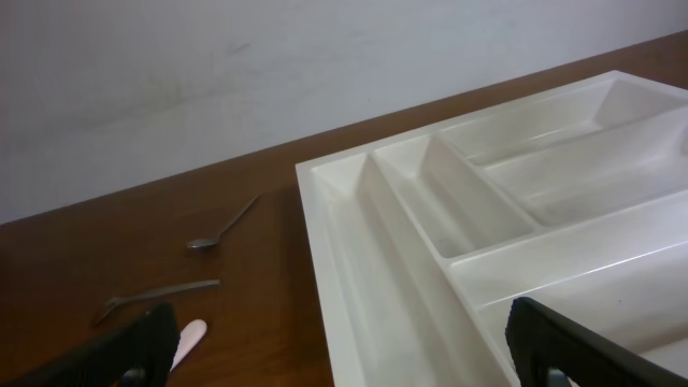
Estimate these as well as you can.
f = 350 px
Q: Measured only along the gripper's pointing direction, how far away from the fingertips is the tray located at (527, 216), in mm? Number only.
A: 169
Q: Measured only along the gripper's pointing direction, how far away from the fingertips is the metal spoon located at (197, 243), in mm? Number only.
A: 282
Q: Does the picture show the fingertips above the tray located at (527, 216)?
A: no
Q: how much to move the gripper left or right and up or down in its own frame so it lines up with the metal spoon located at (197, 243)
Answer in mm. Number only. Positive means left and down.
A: [+181, +168]
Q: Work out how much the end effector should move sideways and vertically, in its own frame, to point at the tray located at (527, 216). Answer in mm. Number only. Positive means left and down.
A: [-144, +65]
